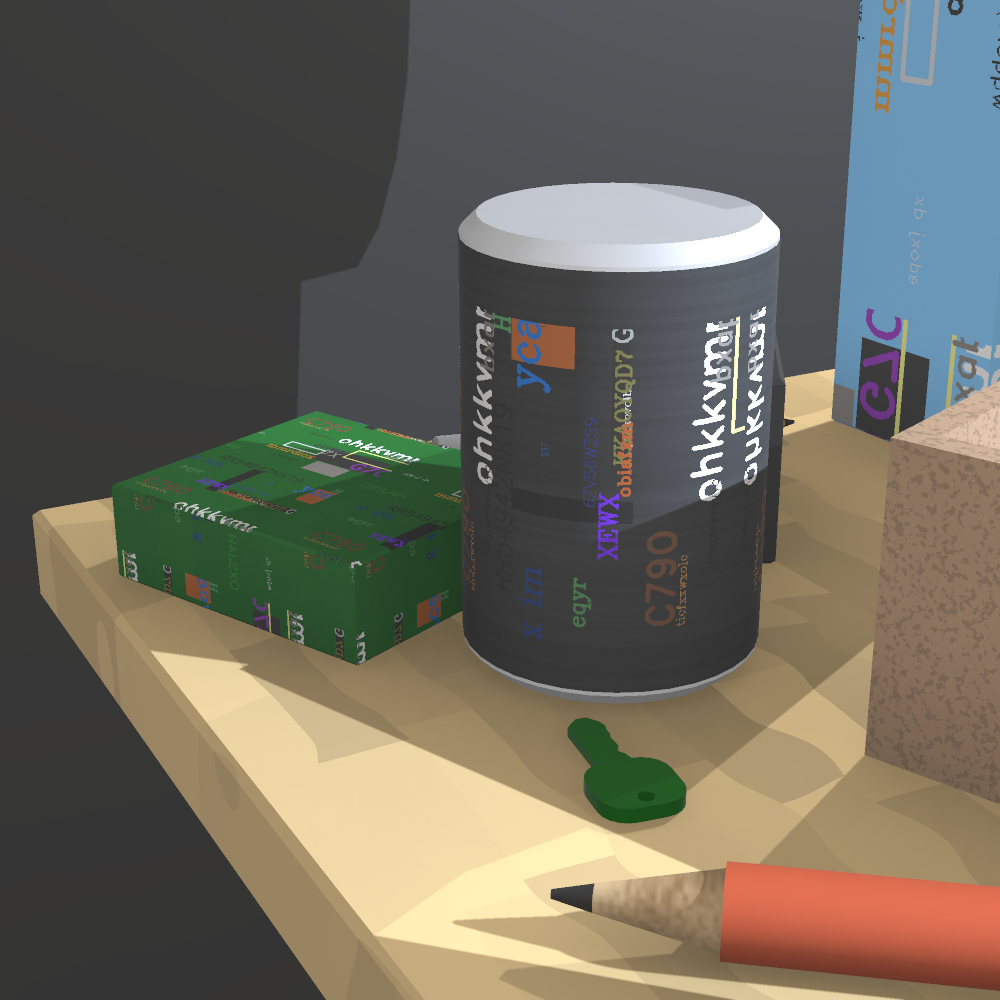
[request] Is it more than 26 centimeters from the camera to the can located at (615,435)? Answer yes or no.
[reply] yes
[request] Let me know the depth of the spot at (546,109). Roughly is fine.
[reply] 87 centimeters
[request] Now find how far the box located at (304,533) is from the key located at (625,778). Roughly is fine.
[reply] 11 centimeters
